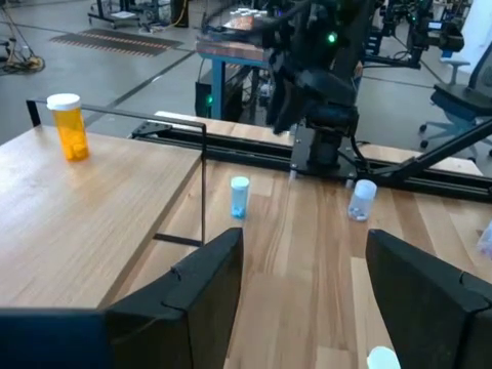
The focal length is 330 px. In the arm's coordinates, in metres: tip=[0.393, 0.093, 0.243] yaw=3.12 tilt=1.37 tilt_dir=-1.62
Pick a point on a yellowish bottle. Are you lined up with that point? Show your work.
Yellowish bottle: pixel (64, 103)
Spot straight below the gripper: below the picture
Offset right in the picture ≈ -0.207 m
Offset up in the picture ≈ 0.216 m
Picture right, in the arm's axes = (cos(yaw), sin(yaw)) = (cos(3.12), sin(3.12)) = (-1.000, 0.022)
Picture up, in the arm's axes = (-sin(yaw), cos(yaw)) = (-0.022, -1.000)
Move = offset right × picture right + offset up × picture up = -0.207 × (-1.000, 0.022) + 0.216 × (-0.022, -1.000) = (0.202, -0.221) m
Goal = tip + move = (0.393, 0.093) + (0.202, -0.221) = (0.595, -0.128) m
Distance to move = √(0.202² + (-0.221)²) = 0.299 m
Lined up (within 0.02 m)? 0.299 ≥ 0.02, so no
